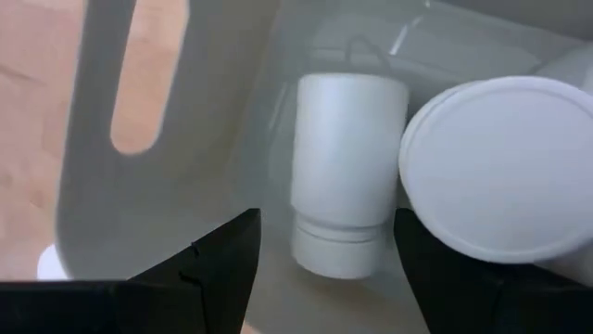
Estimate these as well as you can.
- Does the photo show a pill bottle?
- Yes
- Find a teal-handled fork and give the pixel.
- Not in frame
